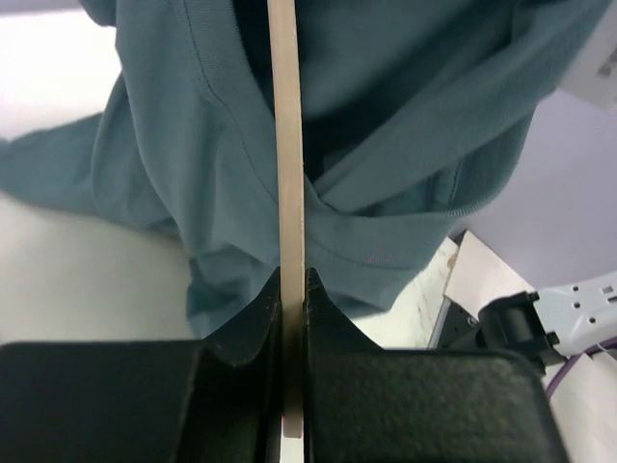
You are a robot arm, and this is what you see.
**Question:** Does the point at (38, 51) lie farther from the camera than the point at (11, 270)?
**Answer:** yes

**Question:** camera distance: the point at (54, 110) less than the point at (320, 313)?
**Answer:** no

**Question:** From this vantage point, how far off is the point at (579, 135) in cm?
**Answer:** 55.8 cm

**Question:** Is the point at (97, 330) less than 60 cm out from the lens?
**Answer:** yes

